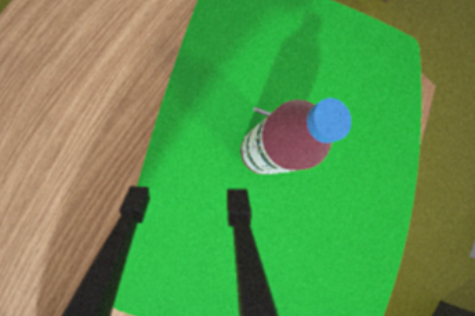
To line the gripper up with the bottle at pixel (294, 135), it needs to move 7.4 cm right.
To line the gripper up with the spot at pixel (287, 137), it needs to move 7.0 cm right.
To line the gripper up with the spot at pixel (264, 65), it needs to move 8.6 cm right.
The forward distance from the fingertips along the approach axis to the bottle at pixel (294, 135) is 10.1 cm.
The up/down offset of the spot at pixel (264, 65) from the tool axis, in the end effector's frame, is 0.3 cm up.
